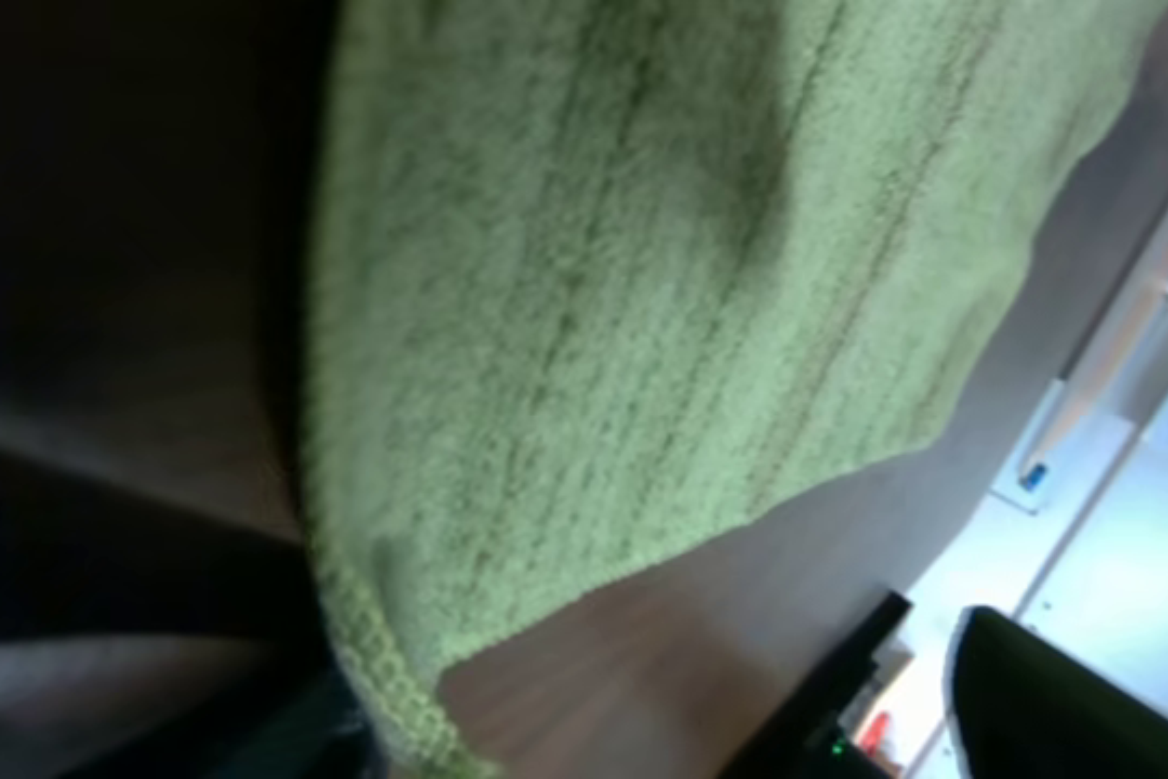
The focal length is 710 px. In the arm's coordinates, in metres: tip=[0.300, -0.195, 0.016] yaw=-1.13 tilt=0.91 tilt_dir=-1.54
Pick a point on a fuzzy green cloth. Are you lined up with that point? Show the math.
Fuzzy green cloth: at (686, 204)
Spot straight below the gripper: (533, 533)
Gap right in the picture ≈ 0.034 m
Gap up in the picture ≈ 0.041 m
Picture right, in the arm's axes = (cos(yaw), sin(yaw)) = (cos(-1.13), sin(-1.13)) = (0.427, -0.904)
Picture up, in the arm's axes = (-sin(yaw), cos(yaw)) = (0.904, 0.427)
Move = gap right · picture right + gap up · picture up = 0.034 · (0.427, -0.904) + 0.041 · (0.904, 0.427) = (0.052, -0.013) m
New position = tip + move = (0.300, -0.195) + (0.052, -0.013) = (0.352, -0.208) m
Length of the move = √(0.052² + (-0.013)²) = 0.054 m
Lined up (within 0.02 m)? 0.054 ≥ 0.02, so no
